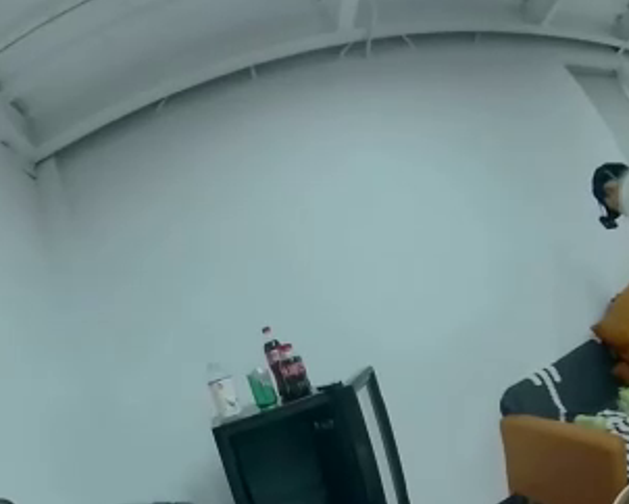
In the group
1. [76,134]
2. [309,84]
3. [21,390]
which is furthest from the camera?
[309,84]

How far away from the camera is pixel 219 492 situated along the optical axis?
3.634 ft

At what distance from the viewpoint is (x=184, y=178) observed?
156.7 cm

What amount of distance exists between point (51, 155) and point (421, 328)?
2193mm

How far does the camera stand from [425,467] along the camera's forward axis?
4.365 ft

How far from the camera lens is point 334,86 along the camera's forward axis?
189.6 centimetres

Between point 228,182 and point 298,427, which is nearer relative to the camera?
point 298,427

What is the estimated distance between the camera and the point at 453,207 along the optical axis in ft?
5.77

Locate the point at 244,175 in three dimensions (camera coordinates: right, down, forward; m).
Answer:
(-0.329, -0.390, 1.617)

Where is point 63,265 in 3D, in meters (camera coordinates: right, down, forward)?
(-1.221, -0.007, 1.251)

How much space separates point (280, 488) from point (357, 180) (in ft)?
4.71

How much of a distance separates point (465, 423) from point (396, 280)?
75.5 centimetres

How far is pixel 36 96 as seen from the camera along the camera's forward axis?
1.25m

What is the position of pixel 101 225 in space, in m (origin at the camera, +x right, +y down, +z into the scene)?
(-1.069, -0.200, 1.413)

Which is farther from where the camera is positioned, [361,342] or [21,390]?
[361,342]

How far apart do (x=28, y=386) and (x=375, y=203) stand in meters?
1.74

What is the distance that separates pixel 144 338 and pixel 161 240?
497mm

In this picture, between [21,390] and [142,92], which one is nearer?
[21,390]

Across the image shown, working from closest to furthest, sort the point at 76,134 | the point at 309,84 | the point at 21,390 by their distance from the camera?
the point at 21,390 < the point at 76,134 < the point at 309,84

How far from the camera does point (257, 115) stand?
68.98 inches

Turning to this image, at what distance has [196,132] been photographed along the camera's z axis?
1.67 metres

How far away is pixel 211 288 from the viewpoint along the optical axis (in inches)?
55.25

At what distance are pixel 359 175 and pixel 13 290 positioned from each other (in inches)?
66.37
